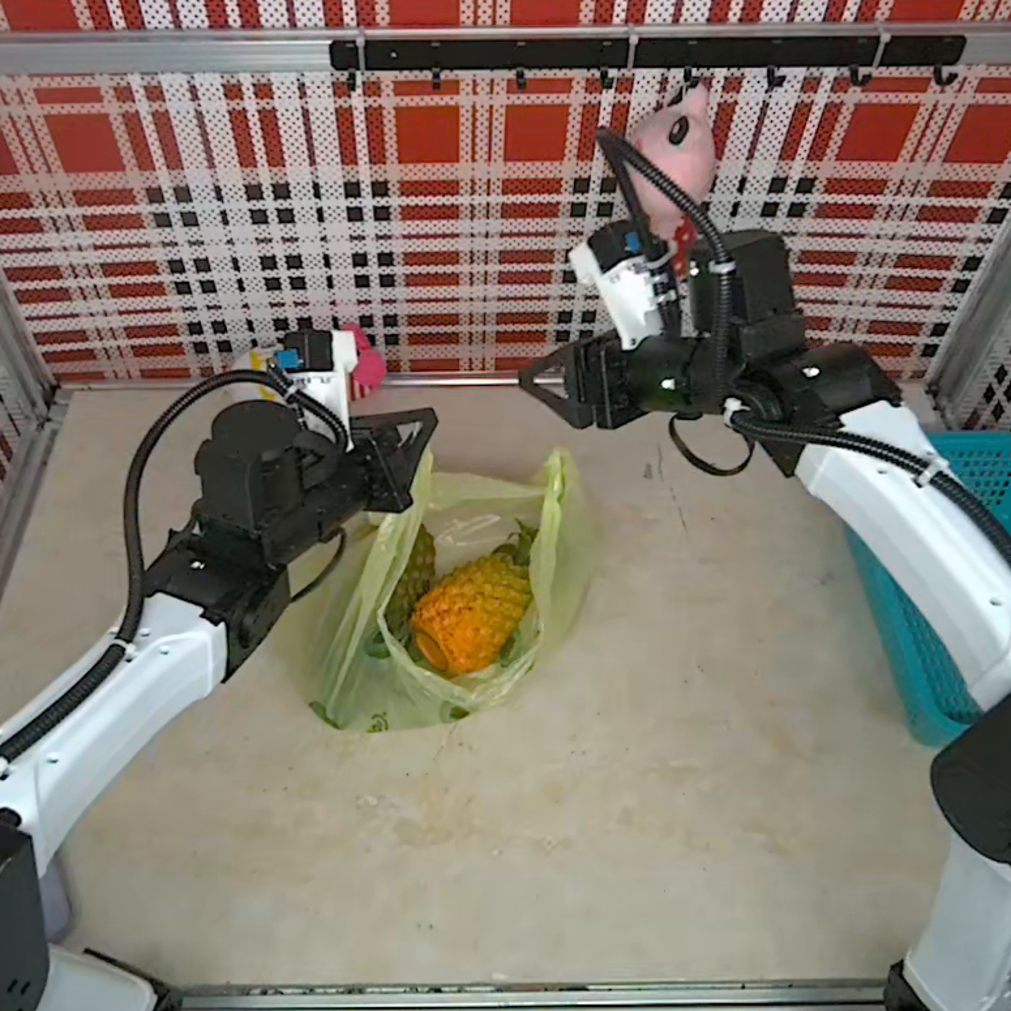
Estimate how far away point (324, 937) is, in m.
0.825
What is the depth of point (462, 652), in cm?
91.1
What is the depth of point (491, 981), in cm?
79.9
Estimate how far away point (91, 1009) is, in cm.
58.6
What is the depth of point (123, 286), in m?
1.165
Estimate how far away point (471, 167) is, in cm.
105.4
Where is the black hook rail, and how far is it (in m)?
(688, 52), 0.903 m
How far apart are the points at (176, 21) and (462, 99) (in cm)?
28.5
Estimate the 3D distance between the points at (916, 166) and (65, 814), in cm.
102.8
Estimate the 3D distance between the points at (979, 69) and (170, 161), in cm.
83.8
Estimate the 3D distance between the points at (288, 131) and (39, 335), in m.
0.450
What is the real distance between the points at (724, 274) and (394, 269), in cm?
60.9
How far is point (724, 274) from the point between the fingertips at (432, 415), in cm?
26.9
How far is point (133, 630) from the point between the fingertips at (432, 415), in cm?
31.8
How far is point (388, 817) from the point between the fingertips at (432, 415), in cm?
38.1
